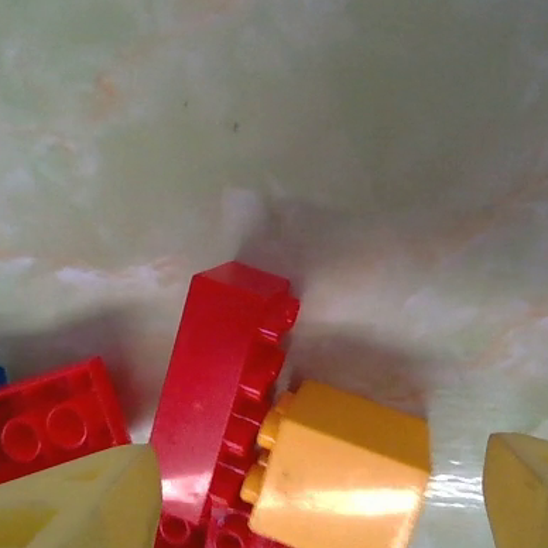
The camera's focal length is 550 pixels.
If you spun the picture half a turn, which of the orange brick seen at [338, 482] or the long red brick seen at [225, 377] would sit higher in the frame?
Options: the long red brick | the orange brick
Answer: the orange brick
From the camera's view, which side of the long red brick seen at [225, 377] faces away from the orange brick seen at [338, 482], left or right, so a sideways reach there won't hit the orange brick seen at [338, 482]?
Options: left | right
Answer: left
Rotate the picture so its left edge becomes the top. Is the long red brick seen at [225, 377] now below or above the orange brick seen at [338, 482]?
Options: above | below
Answer: above
To drag a selection box from the center of the orange brick seen at [338, 482] to the center of the long red brick seen at [225, 377] in top-origin pixel coordinates, would the y displacement be negative or positive?
Options: positive | negative
Answer: negative
